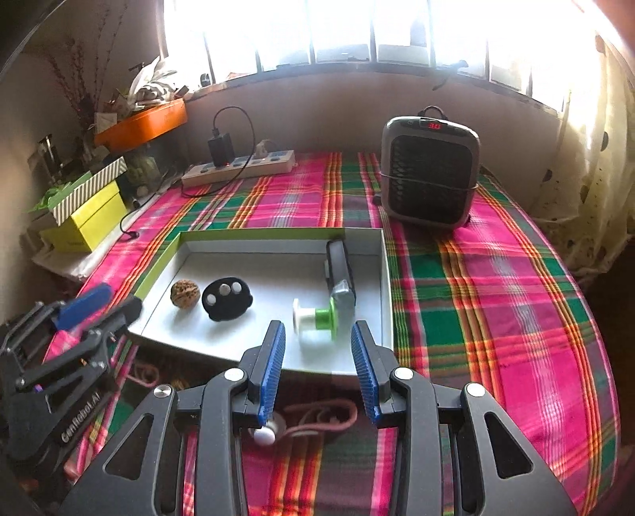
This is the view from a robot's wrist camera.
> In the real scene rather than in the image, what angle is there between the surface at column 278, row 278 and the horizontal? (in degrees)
approx. 2°
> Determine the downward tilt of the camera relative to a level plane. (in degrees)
approx. 42°
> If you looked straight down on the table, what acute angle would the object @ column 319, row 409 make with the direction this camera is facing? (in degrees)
approx. 89°
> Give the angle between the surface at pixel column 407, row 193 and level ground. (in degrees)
approx. 85°
